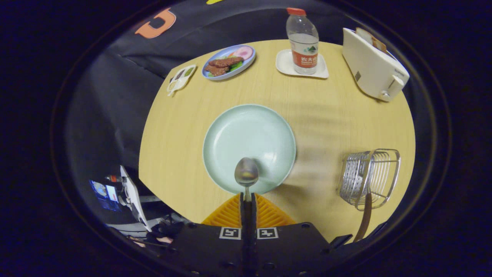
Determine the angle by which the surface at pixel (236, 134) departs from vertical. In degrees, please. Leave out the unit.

87

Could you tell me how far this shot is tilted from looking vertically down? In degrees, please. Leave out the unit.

24

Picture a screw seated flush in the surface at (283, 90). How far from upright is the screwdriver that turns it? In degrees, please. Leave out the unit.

0

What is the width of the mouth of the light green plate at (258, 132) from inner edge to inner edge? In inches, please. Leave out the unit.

8

